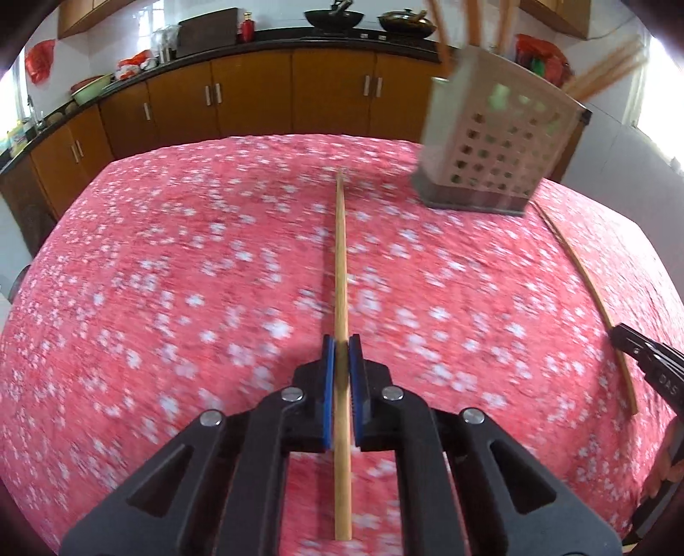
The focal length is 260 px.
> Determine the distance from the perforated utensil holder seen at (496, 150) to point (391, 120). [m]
1.198 m
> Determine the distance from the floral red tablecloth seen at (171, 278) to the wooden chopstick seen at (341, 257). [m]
0.114 m
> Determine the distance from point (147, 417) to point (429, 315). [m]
0.168 m
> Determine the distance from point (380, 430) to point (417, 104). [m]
1.399 m
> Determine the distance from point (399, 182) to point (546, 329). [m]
0.181 m
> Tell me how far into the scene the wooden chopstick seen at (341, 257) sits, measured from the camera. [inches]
6.4 in
